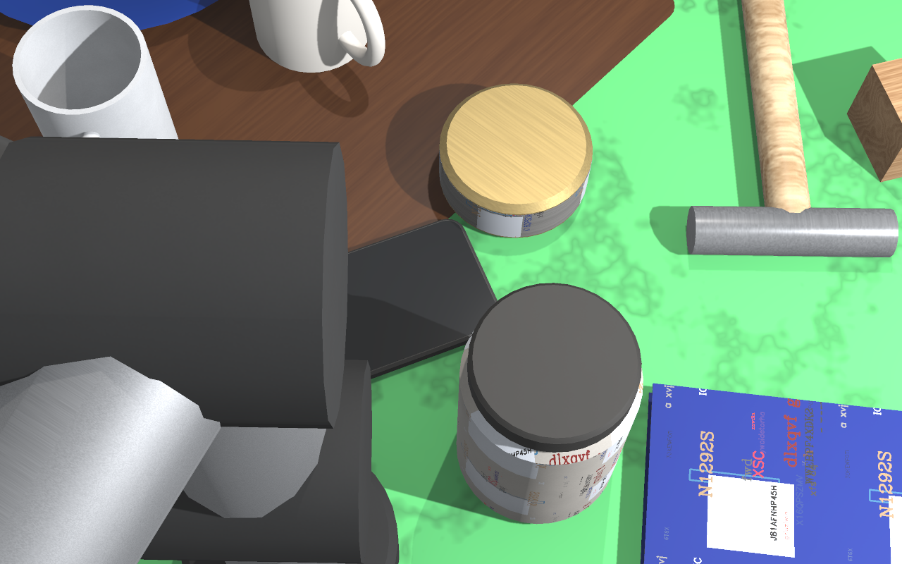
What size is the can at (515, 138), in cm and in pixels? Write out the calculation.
True size ≈ 8.8 cm
Endpoints: (515, 84), (515, 237)
Size in pixels = 237 − 84 = 153 px
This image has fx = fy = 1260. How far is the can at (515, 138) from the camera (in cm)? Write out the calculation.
Distance = focal length × true size ÷ size in pixels = 1260 × 8.8 ÷ 153 = 72.5 cm
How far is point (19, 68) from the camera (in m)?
0.629
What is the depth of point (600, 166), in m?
0.730
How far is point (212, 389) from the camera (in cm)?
31.9
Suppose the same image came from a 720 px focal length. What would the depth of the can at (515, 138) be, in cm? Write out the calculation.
Distance = focal length × true size ÷ size in pixels = 720 × 8.8 ÷ 153 = 41.4 cm
